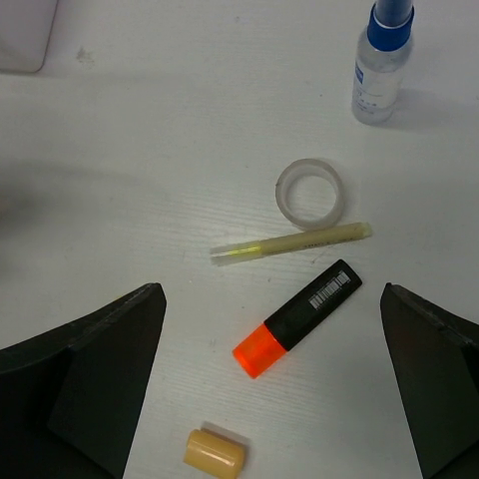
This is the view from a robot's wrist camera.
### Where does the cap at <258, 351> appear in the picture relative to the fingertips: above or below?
below

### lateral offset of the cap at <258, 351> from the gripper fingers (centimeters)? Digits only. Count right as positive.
-0.8

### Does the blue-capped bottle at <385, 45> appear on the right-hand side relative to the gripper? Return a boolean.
true

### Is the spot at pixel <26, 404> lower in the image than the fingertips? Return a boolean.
true

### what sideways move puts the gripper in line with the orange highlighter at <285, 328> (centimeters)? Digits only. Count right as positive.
1.1

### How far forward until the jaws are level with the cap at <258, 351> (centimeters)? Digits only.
3.9

